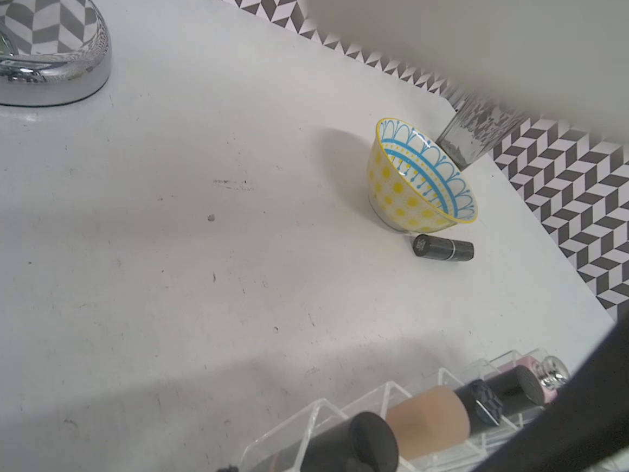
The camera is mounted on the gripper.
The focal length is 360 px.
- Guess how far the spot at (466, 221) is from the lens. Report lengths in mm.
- 340 millimeters
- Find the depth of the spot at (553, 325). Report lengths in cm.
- 45.2 centimeters
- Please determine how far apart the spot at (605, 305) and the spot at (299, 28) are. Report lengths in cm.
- 63.8 centimeters
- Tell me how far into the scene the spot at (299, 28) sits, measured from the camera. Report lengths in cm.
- 54.8 centimeters
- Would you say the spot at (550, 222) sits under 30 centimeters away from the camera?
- no
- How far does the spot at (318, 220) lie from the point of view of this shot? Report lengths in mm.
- 308 millimeters
